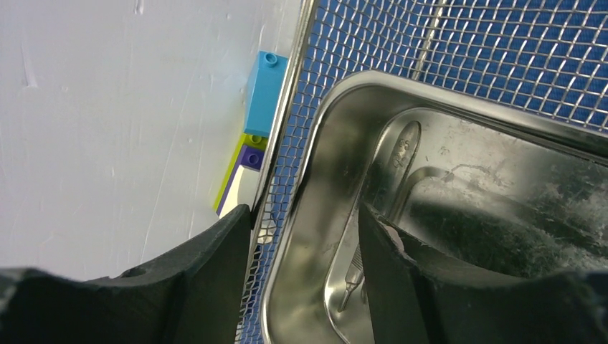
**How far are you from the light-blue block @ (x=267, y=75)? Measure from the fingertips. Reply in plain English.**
The distance separating the light-blue block @ (x=267, y=75) from the fingertips is 0.111 m.

